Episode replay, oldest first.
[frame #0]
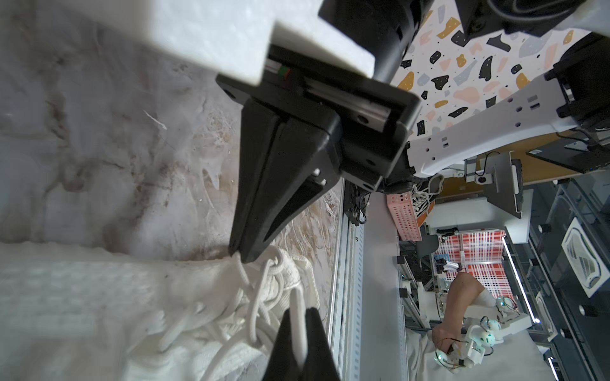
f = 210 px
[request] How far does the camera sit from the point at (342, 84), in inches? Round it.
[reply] ~4 inches.
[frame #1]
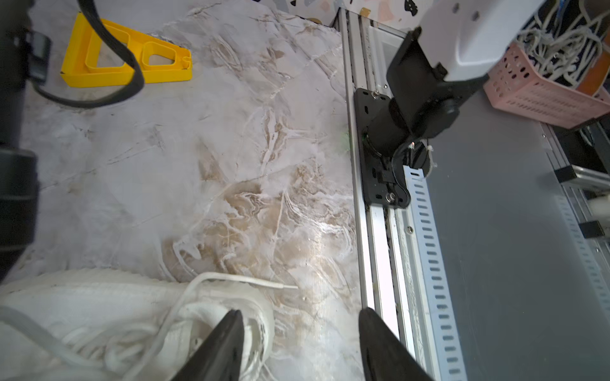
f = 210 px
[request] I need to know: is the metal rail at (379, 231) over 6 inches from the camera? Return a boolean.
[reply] True
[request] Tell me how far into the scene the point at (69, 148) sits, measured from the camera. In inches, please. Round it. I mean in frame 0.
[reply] ~5 inches.
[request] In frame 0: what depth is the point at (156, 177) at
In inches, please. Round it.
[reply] ~6 inches.
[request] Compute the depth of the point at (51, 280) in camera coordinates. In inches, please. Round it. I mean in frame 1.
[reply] ~6 inches.
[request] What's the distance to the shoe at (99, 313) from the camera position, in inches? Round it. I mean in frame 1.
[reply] ~6 inches.
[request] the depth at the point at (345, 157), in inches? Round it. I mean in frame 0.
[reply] ~5 inches.
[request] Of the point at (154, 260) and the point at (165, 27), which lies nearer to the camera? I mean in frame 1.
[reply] The point at (154, 260).
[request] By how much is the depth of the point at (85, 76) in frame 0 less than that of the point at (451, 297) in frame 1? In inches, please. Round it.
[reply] 6 inches.
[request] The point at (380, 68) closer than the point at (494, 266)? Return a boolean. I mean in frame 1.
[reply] False
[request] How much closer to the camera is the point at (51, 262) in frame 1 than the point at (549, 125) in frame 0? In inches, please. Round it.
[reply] 3 inches.
